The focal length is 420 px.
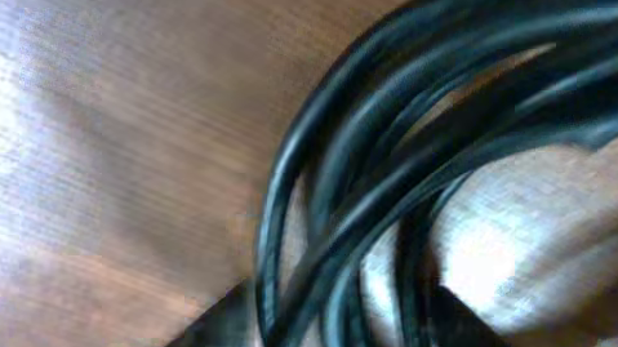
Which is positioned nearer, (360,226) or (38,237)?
(360,226)

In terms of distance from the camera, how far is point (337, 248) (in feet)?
0.26

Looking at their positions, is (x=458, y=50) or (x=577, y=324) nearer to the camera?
(x=458, y=50)

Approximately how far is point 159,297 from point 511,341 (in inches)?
3.42

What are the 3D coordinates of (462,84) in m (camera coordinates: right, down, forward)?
(0.027, -0.016, 0.072)

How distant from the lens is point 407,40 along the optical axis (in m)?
0.07

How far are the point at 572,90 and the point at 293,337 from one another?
2.82 inches

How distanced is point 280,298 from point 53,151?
55mm

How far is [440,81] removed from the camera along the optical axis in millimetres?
71

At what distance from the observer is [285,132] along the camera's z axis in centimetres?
8.2

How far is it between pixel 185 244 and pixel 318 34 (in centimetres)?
5.3

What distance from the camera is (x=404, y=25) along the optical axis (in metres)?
0.07

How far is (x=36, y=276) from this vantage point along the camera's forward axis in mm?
101

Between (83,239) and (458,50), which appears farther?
(83,239)

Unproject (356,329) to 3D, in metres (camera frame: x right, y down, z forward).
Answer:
(0.011, 0.035, 0.094)

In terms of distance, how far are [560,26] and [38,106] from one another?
0.310 ft

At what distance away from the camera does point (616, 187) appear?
0.08m

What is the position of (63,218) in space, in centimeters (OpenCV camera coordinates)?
(-5.1, 0.9, 9.4)

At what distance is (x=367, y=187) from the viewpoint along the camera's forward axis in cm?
7.5

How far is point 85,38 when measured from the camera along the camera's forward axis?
7.7 centimetres

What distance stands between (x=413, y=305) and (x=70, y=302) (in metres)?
0.08
